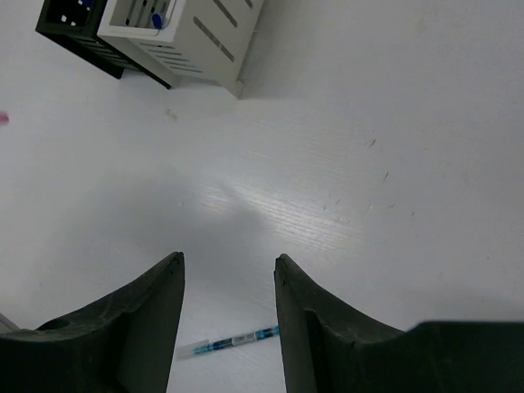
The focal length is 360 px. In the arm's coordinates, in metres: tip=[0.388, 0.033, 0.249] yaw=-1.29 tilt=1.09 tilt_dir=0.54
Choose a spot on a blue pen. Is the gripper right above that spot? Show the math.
Blue pen: pixel (203, 348)
Spot straight below the gripper: (339, 267)
Error right in the picture ≈ -0.161 m
Error up in the picture ≈ -0.092 m
Picture right, in the arm's axes = (cos(yaw), sin(yaw)) = (cos(-1.29), sin(-1.29)) = (0.277, -0.961)
Picture up, in the arm's axes = (-sin(yaw), cos(yaw)) = (0.961, 0.277)
Move = error right × picture right + error up × picture up = -0.161 × (0.277, -0.961) + (-0.092) × (0.961, 0.277) = (-0.133, 0.129) m
Goal = tip + move = (0.388, 0.033) + (-0.133, 0.129) = (0.255, 0.162) m
Distance to move = √((-0.133)² + 0.129²) = 0.185 m
Lined up (within 0.02 m)? 0.185 ≥ 0.02, so no
